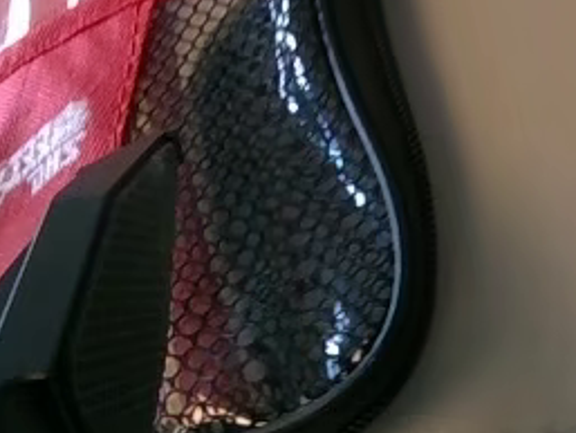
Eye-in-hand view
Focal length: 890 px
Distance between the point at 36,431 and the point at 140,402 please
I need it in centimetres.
2.1 cm.
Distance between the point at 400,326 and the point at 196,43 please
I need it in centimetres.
7.9 cm.
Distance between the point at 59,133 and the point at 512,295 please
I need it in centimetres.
11.0 cm.
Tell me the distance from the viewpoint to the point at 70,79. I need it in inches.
8.5 in.
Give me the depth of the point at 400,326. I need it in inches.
6.9 in.
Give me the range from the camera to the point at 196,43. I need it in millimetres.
204 mm.
